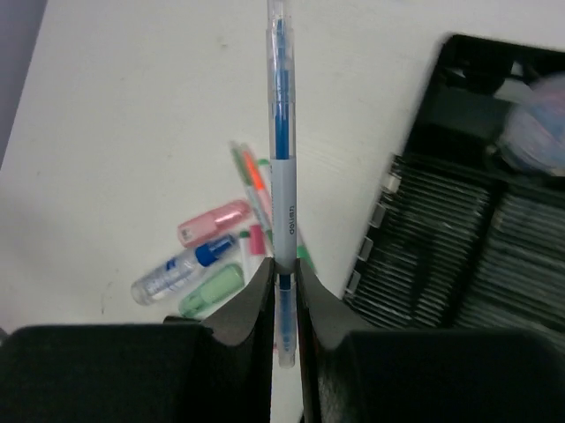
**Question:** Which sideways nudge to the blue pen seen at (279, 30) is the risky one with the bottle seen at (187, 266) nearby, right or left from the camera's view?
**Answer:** left

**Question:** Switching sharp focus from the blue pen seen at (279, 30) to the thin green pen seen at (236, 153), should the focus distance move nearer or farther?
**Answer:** farther

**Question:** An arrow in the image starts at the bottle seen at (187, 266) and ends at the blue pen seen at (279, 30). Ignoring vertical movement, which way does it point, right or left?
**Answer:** right

